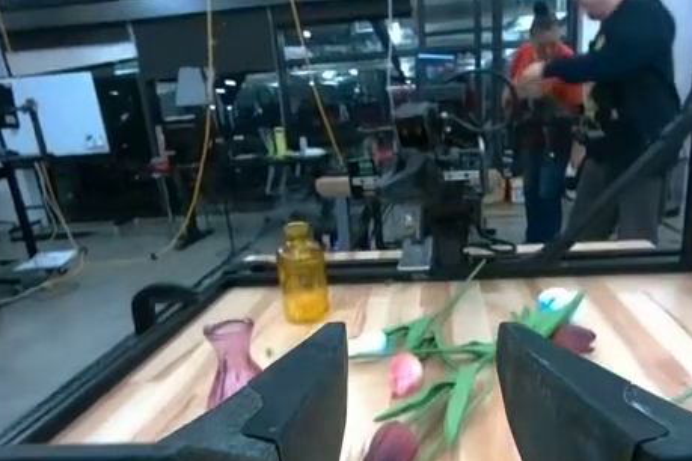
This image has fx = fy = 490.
Seen from the wrist camera, the leaf at (427, 393) is offset from the fingertips by 3.2 cm right.
The separation between the fingertips and the pink vase at (229, 333) measures 27.8 cm.
The gripper's vertical error to the leaf at (427, 393), expressed in its own frame, is 19.8 cm down.
